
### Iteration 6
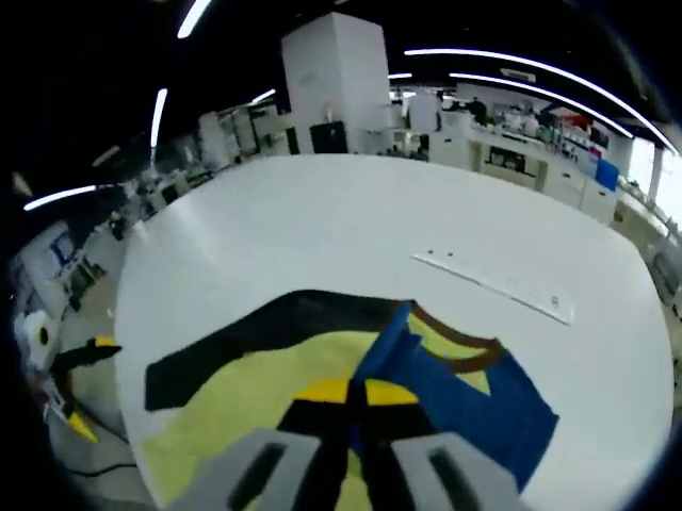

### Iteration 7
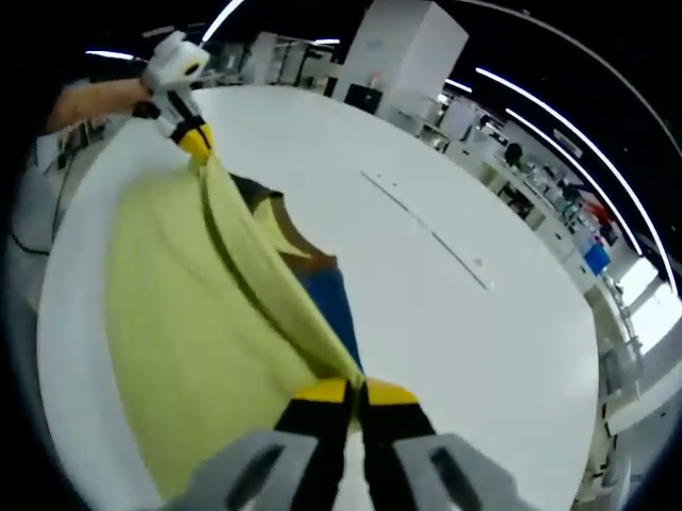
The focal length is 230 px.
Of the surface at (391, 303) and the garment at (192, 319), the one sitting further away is the surface at (391, 303).
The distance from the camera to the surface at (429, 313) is 21.5 cm.
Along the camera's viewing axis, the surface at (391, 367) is 16.6 cm out.
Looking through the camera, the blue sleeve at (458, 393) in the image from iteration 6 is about 18.4 cm away.
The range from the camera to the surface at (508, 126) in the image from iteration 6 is 337.3 cm.
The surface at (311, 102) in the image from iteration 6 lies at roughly 233.9 cm from the camera.
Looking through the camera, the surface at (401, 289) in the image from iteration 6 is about 31.6 cm away.
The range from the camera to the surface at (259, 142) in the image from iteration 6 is 487.7 cm.
